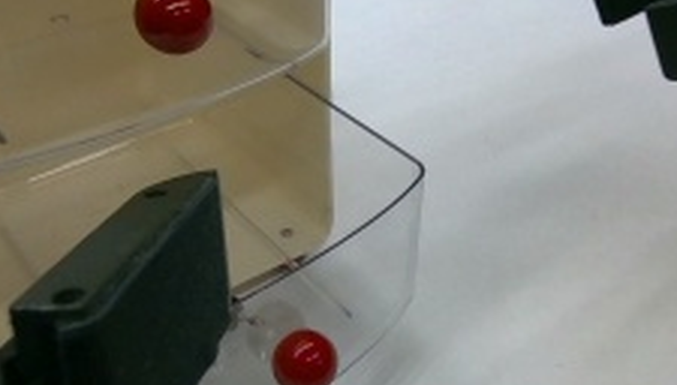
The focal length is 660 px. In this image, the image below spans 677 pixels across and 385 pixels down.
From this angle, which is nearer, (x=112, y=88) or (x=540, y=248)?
(x=112, y=88)

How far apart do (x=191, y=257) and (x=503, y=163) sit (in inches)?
10.86

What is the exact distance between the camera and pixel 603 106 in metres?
0.39

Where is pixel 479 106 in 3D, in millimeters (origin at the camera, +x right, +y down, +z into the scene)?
(86, -52, 386)

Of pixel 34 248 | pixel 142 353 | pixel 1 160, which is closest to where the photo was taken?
pixel 142 353

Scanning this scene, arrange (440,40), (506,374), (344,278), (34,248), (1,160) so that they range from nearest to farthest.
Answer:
(1,160)
(344,278)
(506,374)
(34,248)
(440,40)

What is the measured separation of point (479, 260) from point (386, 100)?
14.1 centimetres

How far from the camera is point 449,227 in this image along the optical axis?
30.1 centimetres

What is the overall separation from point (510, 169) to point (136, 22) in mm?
230

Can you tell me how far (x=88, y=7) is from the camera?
149 mm

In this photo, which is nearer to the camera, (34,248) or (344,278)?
(344,278)

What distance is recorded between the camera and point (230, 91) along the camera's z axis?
0.19 metres

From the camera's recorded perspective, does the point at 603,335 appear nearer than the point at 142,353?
No

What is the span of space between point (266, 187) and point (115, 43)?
5.44 inches

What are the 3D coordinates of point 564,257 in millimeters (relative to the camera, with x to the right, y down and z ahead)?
(101, 29, 284)

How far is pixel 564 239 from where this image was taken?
293 millimetres

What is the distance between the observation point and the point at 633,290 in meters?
0.27

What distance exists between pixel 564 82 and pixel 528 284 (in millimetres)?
188

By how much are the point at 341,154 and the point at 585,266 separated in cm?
12.5

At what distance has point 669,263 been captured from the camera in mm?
281

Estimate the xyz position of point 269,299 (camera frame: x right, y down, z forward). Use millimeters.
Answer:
(-16, 26, 167)

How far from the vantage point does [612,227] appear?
0.30 metres

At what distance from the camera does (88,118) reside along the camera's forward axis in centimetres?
16.4
